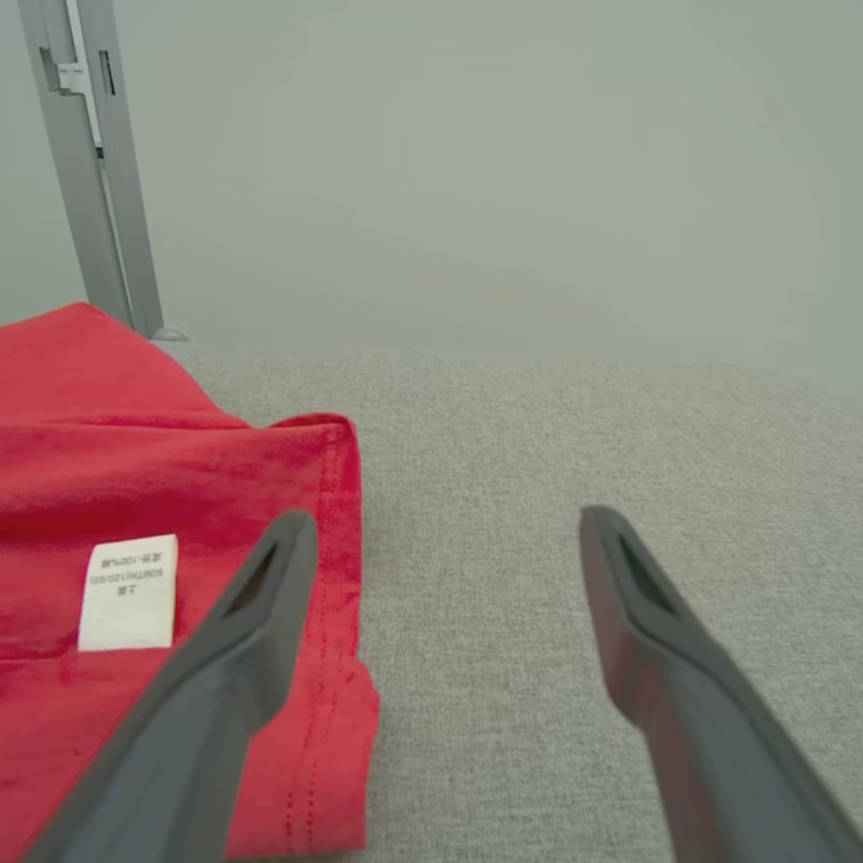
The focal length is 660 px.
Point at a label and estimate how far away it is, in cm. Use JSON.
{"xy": [124, 601], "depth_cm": 18.5}
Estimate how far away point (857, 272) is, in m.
0.752
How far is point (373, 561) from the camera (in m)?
0.244
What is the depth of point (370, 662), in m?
0.207
